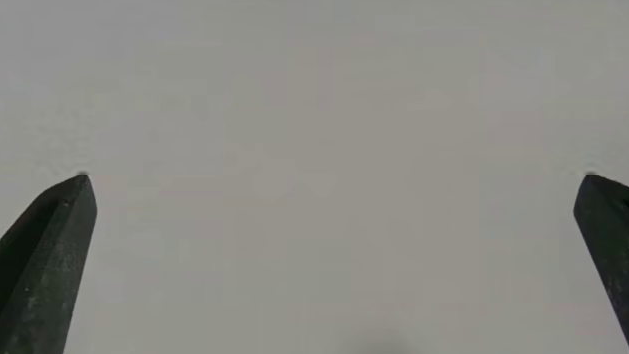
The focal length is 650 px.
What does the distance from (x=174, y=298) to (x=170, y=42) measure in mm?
165

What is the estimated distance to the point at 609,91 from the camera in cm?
27.0

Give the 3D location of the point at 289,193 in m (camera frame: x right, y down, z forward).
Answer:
(-0.010, 0.007, 0.248)

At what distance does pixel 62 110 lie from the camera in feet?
0.997

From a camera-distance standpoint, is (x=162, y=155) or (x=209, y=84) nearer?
(x=162, y=155)

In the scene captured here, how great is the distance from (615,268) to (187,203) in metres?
0.172

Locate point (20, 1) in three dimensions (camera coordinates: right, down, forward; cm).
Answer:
(-18.0, -10.7, 39.0)

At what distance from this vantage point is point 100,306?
8.57 inches

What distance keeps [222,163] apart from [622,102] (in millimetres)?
162

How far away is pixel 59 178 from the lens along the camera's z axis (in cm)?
26.9

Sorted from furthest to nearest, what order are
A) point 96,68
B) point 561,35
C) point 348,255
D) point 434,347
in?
point 96,68, point 561,35, point 348,255, point 434,347

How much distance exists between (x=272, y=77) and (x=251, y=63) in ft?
0.056

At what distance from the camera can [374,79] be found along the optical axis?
11.55 inches

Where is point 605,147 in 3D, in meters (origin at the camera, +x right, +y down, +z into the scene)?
(0.109, -0.011, 0.248)

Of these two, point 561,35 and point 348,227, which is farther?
point 561,35

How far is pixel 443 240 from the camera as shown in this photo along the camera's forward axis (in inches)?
8.81

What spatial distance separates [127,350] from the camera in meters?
0.205

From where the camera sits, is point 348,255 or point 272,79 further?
point 272,79

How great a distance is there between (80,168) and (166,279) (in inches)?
3.11

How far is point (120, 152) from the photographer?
0.907 feet

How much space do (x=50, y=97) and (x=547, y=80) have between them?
230 mm

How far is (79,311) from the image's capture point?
0.217m

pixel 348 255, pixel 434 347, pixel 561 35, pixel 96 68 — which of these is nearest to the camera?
pixel 434 347
